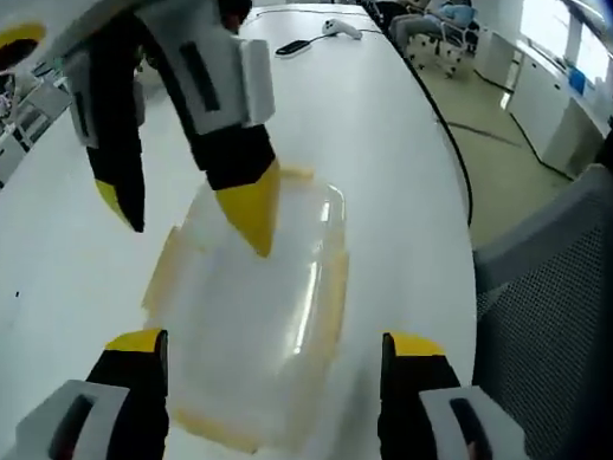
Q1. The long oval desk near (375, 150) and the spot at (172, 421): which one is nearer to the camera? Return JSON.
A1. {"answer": "spot at (172, 421)"}

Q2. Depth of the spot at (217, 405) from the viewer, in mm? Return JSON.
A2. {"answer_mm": 154}

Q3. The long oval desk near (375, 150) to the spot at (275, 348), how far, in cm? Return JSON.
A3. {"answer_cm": 25.0}

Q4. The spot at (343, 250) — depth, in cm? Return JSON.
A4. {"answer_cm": 22.7}

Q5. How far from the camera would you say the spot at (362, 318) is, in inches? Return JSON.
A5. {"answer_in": 7.6}

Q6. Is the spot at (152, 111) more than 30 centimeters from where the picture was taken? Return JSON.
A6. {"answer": true}

